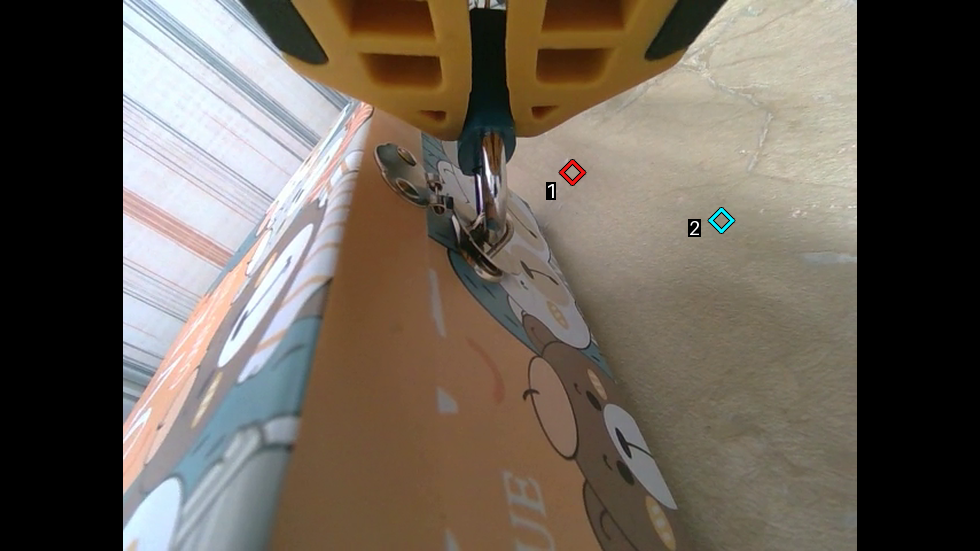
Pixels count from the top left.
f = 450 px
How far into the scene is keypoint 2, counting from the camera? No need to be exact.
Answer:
119 mm
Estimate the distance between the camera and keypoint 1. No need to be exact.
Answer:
185 mm
